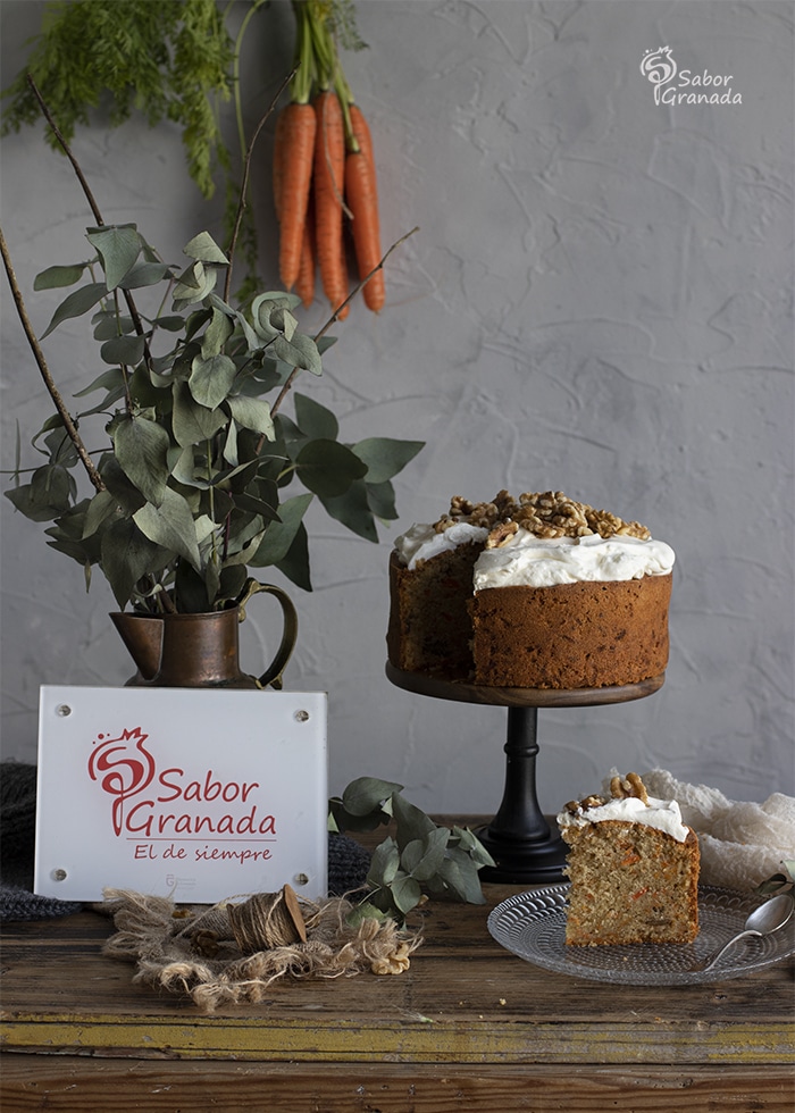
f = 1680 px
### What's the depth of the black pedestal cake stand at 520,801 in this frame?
44.3 inches

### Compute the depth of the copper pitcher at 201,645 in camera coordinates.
41.4 inches

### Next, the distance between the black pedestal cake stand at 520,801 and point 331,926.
7.7 inches

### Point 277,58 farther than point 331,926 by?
24.6 inches

